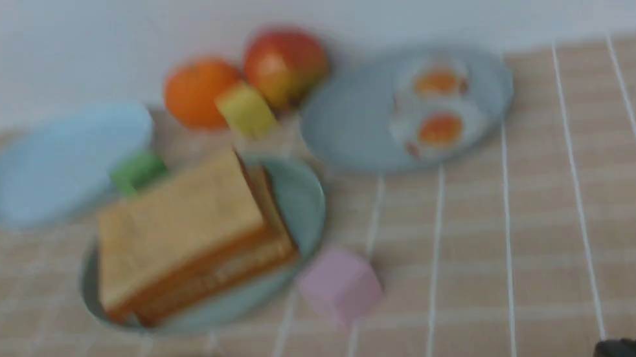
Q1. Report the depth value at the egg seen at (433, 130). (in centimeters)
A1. 47.5 cm.

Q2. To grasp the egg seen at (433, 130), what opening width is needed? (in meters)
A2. roughly 0.076 m

